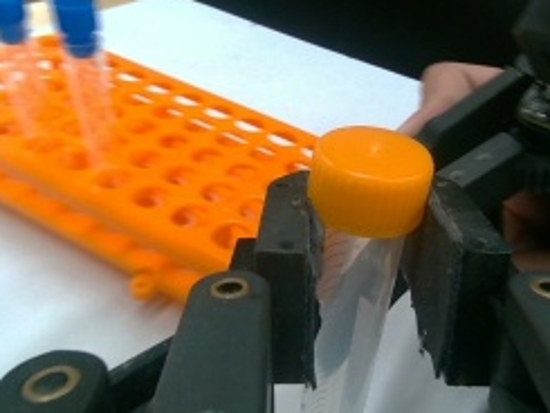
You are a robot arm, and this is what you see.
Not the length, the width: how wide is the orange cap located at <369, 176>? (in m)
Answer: 0.023 metres wide.
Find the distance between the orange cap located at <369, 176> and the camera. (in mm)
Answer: Estimated at 87 millimetres.
